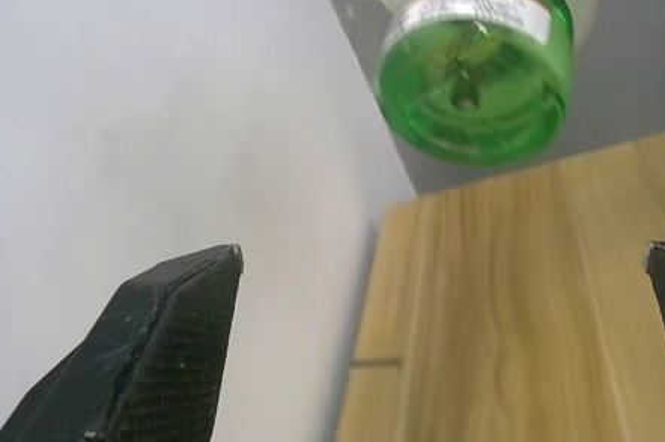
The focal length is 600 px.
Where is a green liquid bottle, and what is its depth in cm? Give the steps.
Pixel: (479, 44)
Edge pixels: (386, 40), (571, 71)
Apparent size = sqrt((571 - 386)**2 + (71 - 40)**2) = 188 px
Real size ~ 4.0 cm
Depth = focal length * real size / apparent size = 600 * 4.0 / 188 = 12.8 cm
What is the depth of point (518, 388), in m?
0.404
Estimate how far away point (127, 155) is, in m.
0.324
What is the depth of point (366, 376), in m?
0.466
